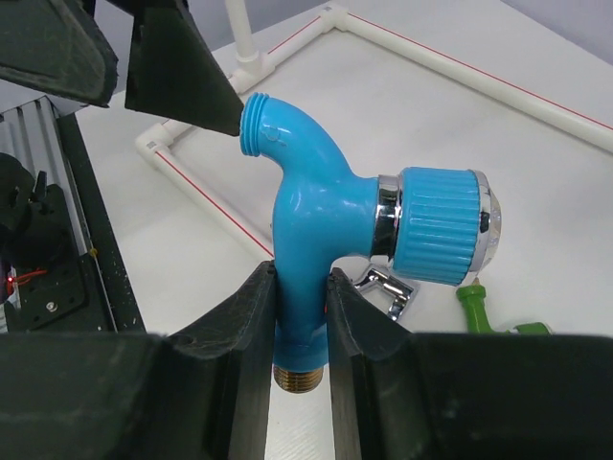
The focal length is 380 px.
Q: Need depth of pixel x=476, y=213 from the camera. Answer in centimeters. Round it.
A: 11 centimeters.
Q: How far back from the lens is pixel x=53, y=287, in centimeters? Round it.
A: 42 centimeters.
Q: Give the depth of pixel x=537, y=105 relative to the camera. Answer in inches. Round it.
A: 19 inches.
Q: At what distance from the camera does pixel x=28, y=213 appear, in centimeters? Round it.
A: 40 centimeters.
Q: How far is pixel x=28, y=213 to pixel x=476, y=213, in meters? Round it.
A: 0.45 meters.
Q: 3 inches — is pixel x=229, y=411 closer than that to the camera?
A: Yep.
